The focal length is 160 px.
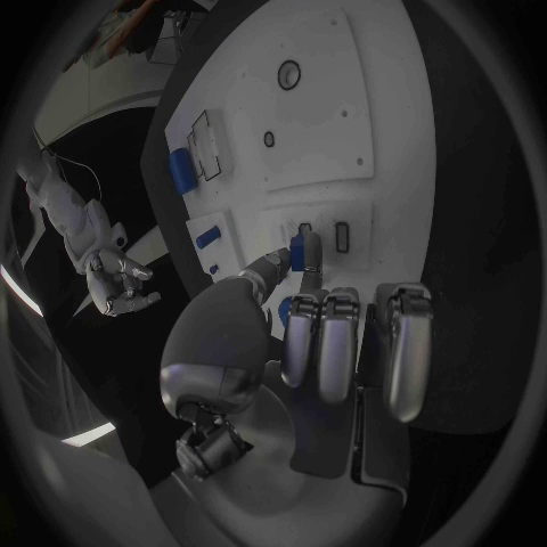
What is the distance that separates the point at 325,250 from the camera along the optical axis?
147mm

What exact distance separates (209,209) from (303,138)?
0.20 m

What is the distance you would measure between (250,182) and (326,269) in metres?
0.12

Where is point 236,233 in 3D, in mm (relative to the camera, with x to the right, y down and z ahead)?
(-60, -50, 229)

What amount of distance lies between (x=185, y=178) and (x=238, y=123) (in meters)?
0.13

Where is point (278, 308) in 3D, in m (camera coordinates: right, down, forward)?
(0.004, 0.041, 0.235)

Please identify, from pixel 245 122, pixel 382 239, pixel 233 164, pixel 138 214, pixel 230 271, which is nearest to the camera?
pixel 382 239

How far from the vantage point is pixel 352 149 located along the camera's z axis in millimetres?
92

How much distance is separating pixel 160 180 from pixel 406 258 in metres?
0.54

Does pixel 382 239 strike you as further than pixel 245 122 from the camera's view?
No

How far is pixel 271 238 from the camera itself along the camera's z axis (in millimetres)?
182

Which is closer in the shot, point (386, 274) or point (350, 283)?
point (386, 274)

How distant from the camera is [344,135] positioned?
9.0 centimetres

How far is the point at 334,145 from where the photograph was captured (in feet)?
0.32

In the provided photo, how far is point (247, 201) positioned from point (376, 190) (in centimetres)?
14.5

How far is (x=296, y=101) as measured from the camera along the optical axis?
0.312ft

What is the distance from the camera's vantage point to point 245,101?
12.1 cm

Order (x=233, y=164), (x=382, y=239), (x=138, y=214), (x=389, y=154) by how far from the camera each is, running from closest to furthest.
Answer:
(x=389, y=154) → (x=382, y=239) → (x=233, y=164) → (x=138, y=214)

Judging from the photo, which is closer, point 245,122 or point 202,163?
point 245,122

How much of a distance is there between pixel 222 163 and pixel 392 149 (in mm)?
172

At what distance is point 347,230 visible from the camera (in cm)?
12.4

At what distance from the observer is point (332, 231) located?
134 millimetres

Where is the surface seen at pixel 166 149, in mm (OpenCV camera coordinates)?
(-245, -225, 258)
